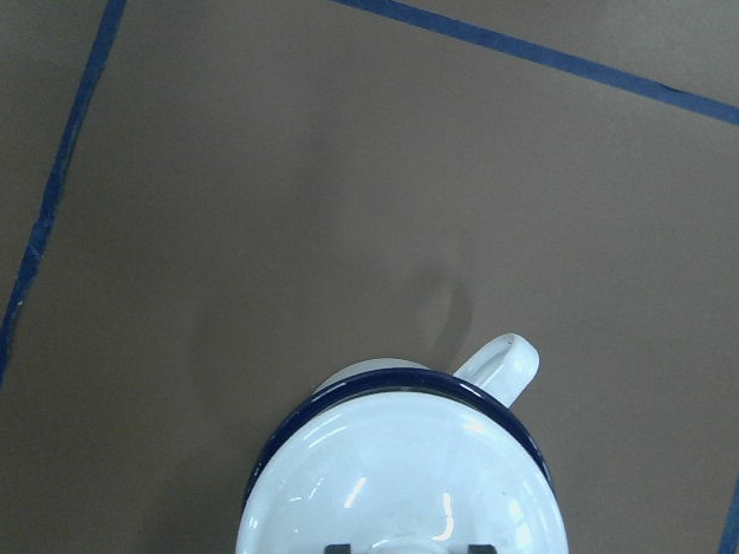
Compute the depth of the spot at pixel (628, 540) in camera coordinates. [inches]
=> 11.4 in.
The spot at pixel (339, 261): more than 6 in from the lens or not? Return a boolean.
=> True
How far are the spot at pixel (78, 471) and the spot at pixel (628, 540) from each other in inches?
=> 11.6 in.
